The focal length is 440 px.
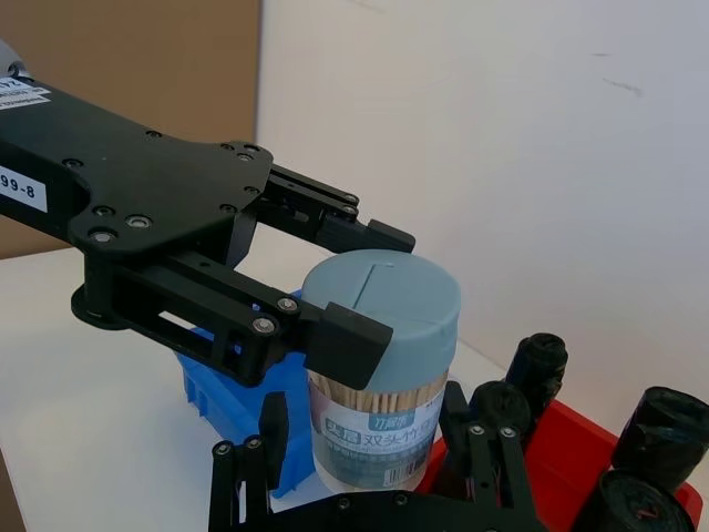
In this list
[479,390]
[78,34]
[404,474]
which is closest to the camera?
[404,474]

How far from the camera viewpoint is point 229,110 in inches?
30.03

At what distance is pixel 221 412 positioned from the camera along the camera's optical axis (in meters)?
0.369

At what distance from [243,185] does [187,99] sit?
2.158ft

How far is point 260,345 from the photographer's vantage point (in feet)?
0.331

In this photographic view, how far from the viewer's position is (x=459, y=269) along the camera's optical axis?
0.579 metres

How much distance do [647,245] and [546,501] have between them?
0.262 meters

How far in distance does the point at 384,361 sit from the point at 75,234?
0.081m

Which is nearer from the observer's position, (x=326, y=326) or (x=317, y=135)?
(x=326, y=326)

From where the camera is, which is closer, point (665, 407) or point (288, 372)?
point (665, 407)

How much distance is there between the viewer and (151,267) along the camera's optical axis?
0.103 metres

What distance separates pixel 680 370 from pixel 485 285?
0.216 meters

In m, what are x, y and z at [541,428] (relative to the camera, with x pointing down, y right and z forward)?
(0.162, 0.187, 0.432)

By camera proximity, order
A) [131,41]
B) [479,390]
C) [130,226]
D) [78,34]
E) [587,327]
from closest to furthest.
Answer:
[130,226] < [479,390] < [587,327] < [78,34] < [131,41]

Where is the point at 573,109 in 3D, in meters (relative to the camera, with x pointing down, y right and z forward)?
(-0.158, 0.221, 0.435)

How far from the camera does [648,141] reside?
1.302ft

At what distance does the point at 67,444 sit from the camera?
388mm

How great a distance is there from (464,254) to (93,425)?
45.3 cm

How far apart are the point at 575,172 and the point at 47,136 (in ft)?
1.502

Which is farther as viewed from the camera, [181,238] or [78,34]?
[78,34]

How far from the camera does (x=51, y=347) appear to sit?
0.481 meters

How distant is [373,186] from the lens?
649mm

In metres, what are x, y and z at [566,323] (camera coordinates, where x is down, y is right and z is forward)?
(0.064, 0.243, 0.493)
